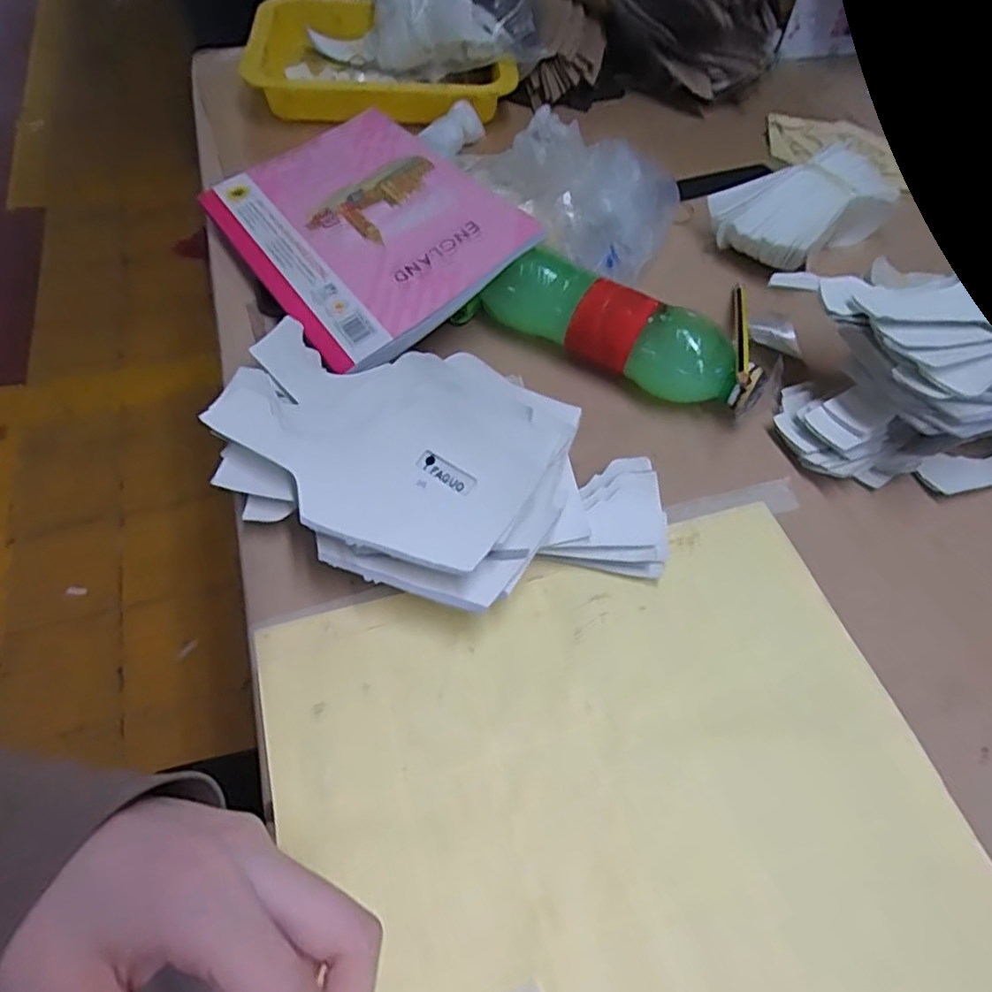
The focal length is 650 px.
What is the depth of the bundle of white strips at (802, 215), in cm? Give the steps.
Edges: (717, 247), (884, 177)
Real span ≈ 15.0 cm
Span in pixels = √((884 − 717)² + (247 − 177)²) = 181 px
Distance = focal length × real span / span in pixels = 650 × 15.0 / 181 = 53.9 cm
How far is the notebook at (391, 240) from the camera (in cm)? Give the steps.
Edges: (327, 367), (522, 209)
Real span ≈ 18.9 cm
Span in pixels = √((522 − 327)² + (367 − 209)²) = 251 px
Distance = focal length × real span / span in pixels = 650 × 18.9 / 251 = 48.9 cm
